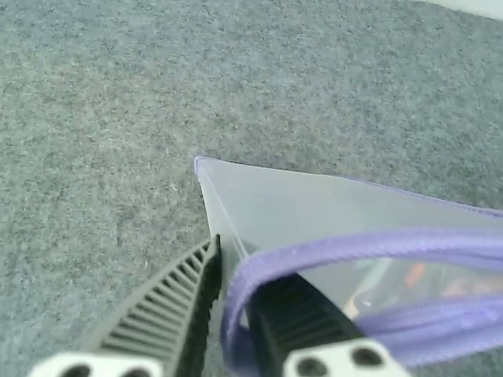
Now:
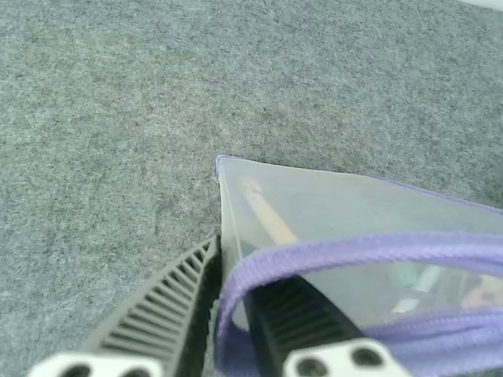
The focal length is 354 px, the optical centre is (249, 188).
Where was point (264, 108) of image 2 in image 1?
[216, 114]
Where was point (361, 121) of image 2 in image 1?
[309, 118]
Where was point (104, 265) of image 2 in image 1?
[69, 281]
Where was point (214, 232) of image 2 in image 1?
[177, 237]
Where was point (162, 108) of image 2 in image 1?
[115, 123]
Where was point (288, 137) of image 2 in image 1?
[241, 139]
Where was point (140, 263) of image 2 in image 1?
[105, 275]
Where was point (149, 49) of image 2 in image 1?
[98, 66]
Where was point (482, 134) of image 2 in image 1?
[424, 120]
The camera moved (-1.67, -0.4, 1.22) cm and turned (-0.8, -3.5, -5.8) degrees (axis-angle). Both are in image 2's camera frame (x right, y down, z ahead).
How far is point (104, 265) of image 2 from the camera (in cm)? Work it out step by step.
Match in image 1: (69, 281)
Lens distortion: small
With the camera's turn undone = (69, 281) rotated by (0.8, 3.5, 5.8) degrees = (88, 256)
Parallax in x = 88 - 104 = -16 px
Pixels from centre = 88 - 249 = -161 px
Depth = (focal length · move right - pixels from centre · move ahead) / parallax = (354 · (-1.67) - (-161) · 1.22) / (-16) = (-591.18 - (-196.42)) / (-16) = -394.76 / (-16) = 24.7 cm
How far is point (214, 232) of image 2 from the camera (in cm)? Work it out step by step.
Match in image 1: (177, 237)
Lens distortion: small
With the camera's turn undone = (177, 237) rotated by (0.8, 3.5, 5.8) degrees = (195, 225)
Parallax in x = 195 - 214 = -19 px
Pixels from centre = 195 - 249 = -54 px
Depth = (focal length · move right - pixels from centre · move ahead) / parallax = (354 · (-1.67) - (-54) · 1.22) / (-19) = (-591.18 - (-65.88)) / (-19) = -525.3 / (-19) = 27.6 cm
